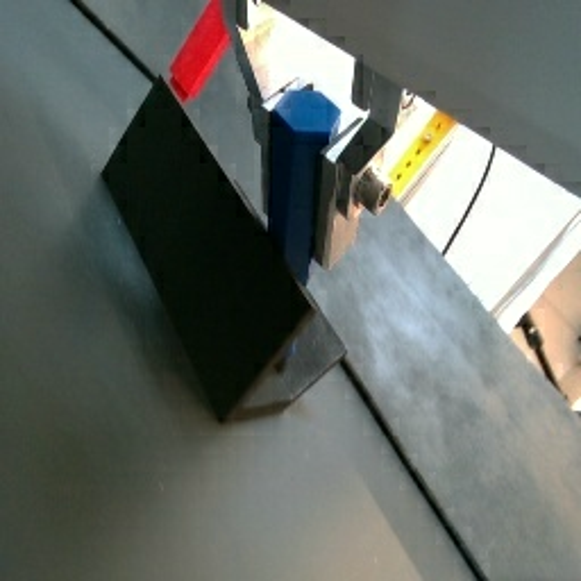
camera depth of the spot at (393,234) - 45 centimetres
the spot at (112,282) z distance from camera - 13 centimetres
depth to the spot at (17,85) - 17 centimetres
the spot at (119,166) depth estimate - 18 centimetres
viewer distance to the spot at (493,234) - 50 centimetres
the spot at (209,21) distance from viewpoint - 24 centimetres
the spot at (284,219) depth value - 13 centimetres
